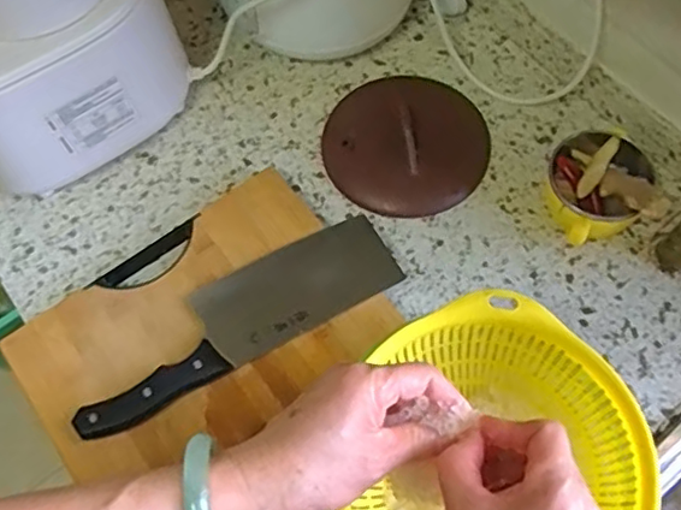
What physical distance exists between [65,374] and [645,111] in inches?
23.08

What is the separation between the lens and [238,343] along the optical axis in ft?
1.93

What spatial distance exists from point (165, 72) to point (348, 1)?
0.636 feet

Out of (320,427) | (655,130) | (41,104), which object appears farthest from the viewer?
(655,130)

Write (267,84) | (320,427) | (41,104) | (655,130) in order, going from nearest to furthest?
(320,427) < (41,104) < (655,130) < (267,84)

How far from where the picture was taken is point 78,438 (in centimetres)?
55.9

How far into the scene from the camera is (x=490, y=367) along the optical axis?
548mm

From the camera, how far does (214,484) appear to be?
0.34 meters

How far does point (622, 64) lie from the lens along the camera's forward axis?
0.65 meters

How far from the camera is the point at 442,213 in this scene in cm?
66.9

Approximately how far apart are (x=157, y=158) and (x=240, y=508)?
0.46 metres

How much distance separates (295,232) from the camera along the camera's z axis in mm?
644

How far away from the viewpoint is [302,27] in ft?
2.25

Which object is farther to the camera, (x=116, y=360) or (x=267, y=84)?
(x=267, y=84)

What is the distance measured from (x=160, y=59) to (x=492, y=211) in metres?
0.35

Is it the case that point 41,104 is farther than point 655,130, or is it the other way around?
point 655,130

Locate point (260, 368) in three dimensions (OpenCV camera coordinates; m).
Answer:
(-0.068, 0.096, 0.587)

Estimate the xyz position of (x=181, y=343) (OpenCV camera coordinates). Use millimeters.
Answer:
(-137, 76, 598)

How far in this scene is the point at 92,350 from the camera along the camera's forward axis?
0.60m

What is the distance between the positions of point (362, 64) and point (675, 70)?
1.046 feet

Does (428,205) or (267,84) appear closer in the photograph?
(428,205)

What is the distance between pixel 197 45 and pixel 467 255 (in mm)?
391

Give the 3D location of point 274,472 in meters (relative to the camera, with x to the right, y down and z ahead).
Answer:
(-0.032, 0.108, 0.345)
